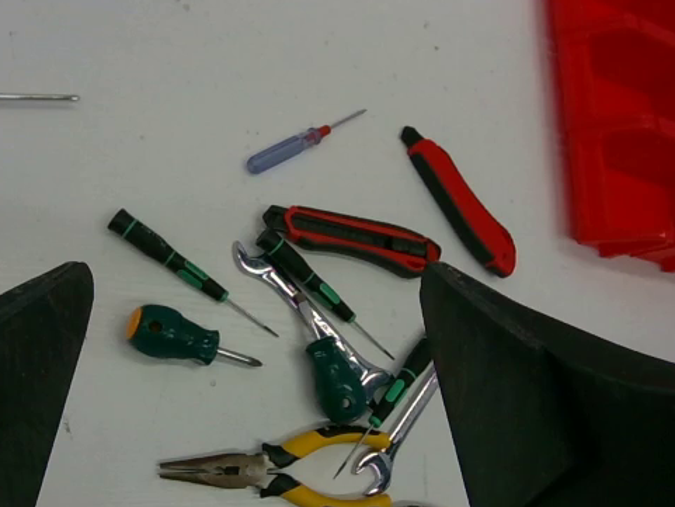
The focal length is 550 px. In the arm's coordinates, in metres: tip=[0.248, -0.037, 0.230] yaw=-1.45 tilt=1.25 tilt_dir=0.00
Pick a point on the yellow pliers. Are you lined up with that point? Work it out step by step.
Yellow pliers: pixel (223, 471)
Spot straight below the gripper: (146, 348)
Offset right in the image ≈ 0.057 m
Offset up in the image ≈ -0.075 m
Image right, in the arm's axes = (cos(yaw), sin(yaw)) = (cos(-1.45), sin(-1.45)) = (0.121, -0.993)
Image up, in the arm's axes = (-sin(yaw), cos(yaw)) = (0.993, 0.121)
Move = offset right · image right + offset up · image up = 0.057 · (0.121, -0.993) + (-0.075) · (0.993, 0.121) = (-0.068, -0.066) m
Goal = tip + move = (0.248, -0.037) + (-0.068, -0.066) = (0.180, -0.103) m
Distance to move = √((-0.068)² + (-0.066)²) = 0.095 m
Lined up (within 0.02 m)? 0.095 ≥ 0.02, so no
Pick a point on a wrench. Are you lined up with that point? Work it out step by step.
Wrench: pixel (373, 377)
Spot straight below the gripper: (146, 348)
Offset right in the image ≈ 0.176 m
Offset up in the image ≈ -0.014 m
Image right, in the arm's axes = (cos(yaw), sin(yaw)) = (cos(-1.45), sin(-1.45)) = (0.121, -0.993)
Image up, in the arm's axes = (-sin(yaw), cos(yaw)) = (0.993, 0.121)
Move = offset right · image right + offset up · image up = 0.176 · (0.121, -0.993) + (-0.014) · (0.993, 0.121) = (0.007, -0.176) m
Goal = tip + move = (0.248, -0.037) + (0.007, -0.176) = (0.255, -0.213) m
Distance to move = √(0.007² + (-0.176)²) = 0.176 m
Lined up (within 0.02 m)? 0.176 ≥ 0.02, so no
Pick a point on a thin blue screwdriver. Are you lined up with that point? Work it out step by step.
Thin blue screwdriver: pixel (298, 142)
Spot straight below the gripper: (146, 348)
Offset right in the image ≈ 0.114 m
Offset up in the image ≈ 0.172 m
Image right, in the arm's axes = (cos(yaw), sin(yaw)) = (cos(-1.45), sin(-1.45)) = (0.121, -0.993)
Image up, in the arm's axes = (-sin(yaw), cos(yaw)) = (0.993, 0.121)
Move = offset right · image right + offset up · image up = 0.114 · (0.121, -0.993) + 0.172 · (0.993, 0.121) = (0.185, -0.092) m
Goal = tip + move = (0.248, -0.037) + (0.185, -0.092) = (0.433, -0.129) m
Distance to move = √(0.185² + (-0.092)²) = 0.207 m
Lined up (within 0.02 m)? 0.207 ≥ 0.02, so no
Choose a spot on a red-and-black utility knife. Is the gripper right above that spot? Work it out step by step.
Red-and-black utility knife: pixel (483, 233)
Spot straight below the gripper: (146, 348)
Offset right in the image ≈ 0.286 m
Offset up in the image ≈ 0.107 m
Image right, in the arm's axes = (cos(yaw), sin(yaw)) = (cos(-1.45), sin(-1.45)) = (0.121, -0.993)
Image up, in the arm's axes = (-sin(yaw), cos(yaw)) = (0.993, 0.121)
Move = offset right · image right + offset up · image up = 0.286 · (0.121, -0.993) + 0.107 · (0.993, 0.121) = (0.141, -0.271) m
Goal = tip + move = (0.248, -0.037) + (0.141, -0.271) = (0.389, -0.308) m
Distance to move = √(0.141² + (-0.271)²) = 0.305 m
Lined up (within 0.02 m)? 0.305 ≥ 0.02, so no
